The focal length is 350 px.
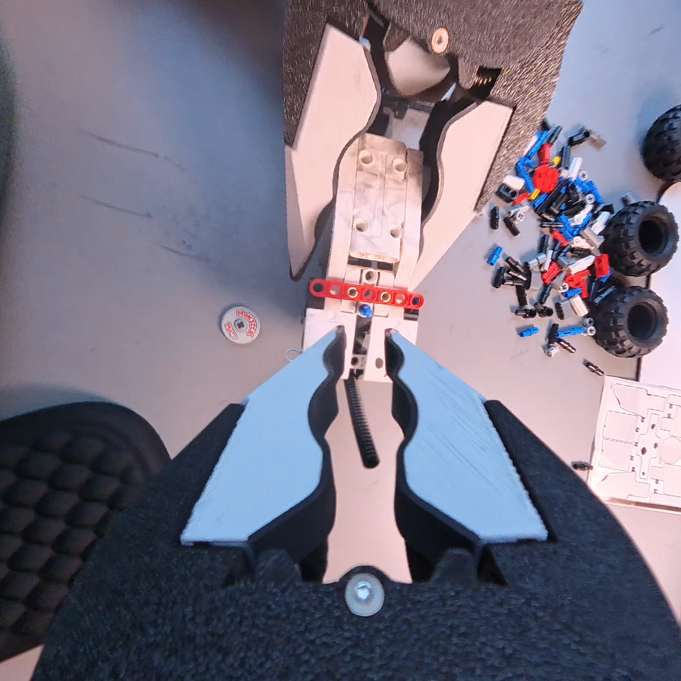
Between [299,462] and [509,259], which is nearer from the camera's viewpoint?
[299,462]

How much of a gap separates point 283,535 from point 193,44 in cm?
29.0

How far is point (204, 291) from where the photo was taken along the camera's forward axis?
0.24 m

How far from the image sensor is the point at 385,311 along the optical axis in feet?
0.58

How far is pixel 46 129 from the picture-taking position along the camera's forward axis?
0.23 meters

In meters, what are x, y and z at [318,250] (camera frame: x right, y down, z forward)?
(-0.014, -0.059, 0.242)

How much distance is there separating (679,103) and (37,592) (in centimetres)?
57.7

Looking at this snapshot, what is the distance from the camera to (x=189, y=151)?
0.24 meters

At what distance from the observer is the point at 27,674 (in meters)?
0.21

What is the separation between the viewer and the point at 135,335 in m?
0.23

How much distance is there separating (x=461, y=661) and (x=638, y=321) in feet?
1.07

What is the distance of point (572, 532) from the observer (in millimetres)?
58

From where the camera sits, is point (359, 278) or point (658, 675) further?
point (359, 278)

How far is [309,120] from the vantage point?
5.73 inches

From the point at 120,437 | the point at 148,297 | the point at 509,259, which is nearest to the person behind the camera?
the point at 120,437

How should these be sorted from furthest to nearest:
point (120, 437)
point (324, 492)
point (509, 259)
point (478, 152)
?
point (509, 259) → point (120, 437) → point (478, 152) → point (324, 492)

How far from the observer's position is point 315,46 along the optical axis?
133 millimetres

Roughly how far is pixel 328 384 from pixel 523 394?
22.2cm

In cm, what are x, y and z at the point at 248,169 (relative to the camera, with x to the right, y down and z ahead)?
(-5.8, -10.9, 24.3)

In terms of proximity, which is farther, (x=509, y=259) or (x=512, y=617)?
(x=509, y=259)

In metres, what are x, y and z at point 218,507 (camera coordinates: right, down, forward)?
(-0.023, 0.033, 0.068)

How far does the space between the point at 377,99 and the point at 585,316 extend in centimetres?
24.1

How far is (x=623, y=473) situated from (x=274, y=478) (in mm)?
332
